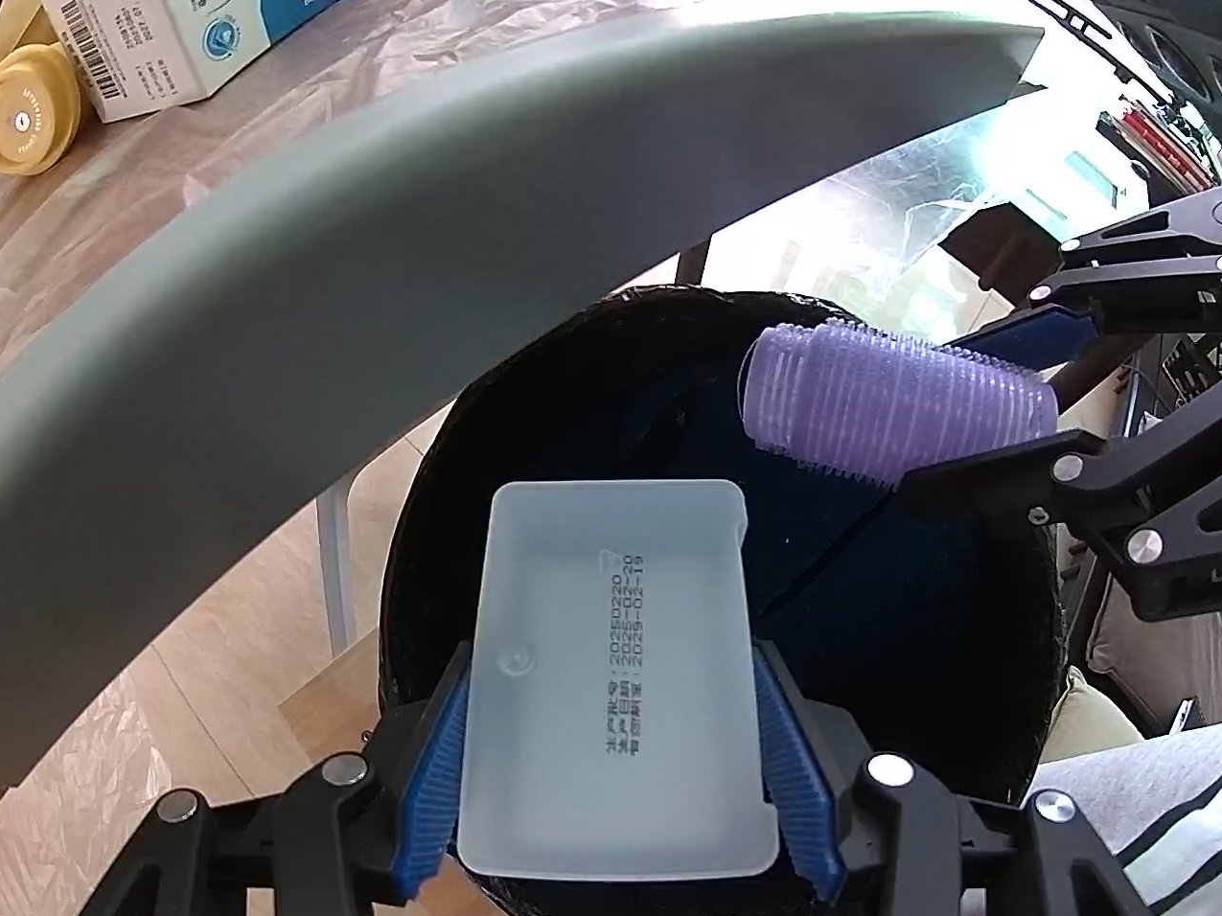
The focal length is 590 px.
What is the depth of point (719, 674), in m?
0.097
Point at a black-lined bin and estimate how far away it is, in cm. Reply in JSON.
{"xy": [984, 726], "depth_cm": 16.1}
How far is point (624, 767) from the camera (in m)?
0.089
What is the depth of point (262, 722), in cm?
83.4
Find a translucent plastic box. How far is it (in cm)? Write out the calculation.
Location: (609, 688)
Edge pixels: (469, 684), (755, 679)
Size in the image = sqrt((755 - 469)^2 + (684 - 679)^2) = 286 px
True size: about 4.9 cm
Distance = focal length * true size / size in the image = 590 * 4.9 / 286 = 10.1 cm
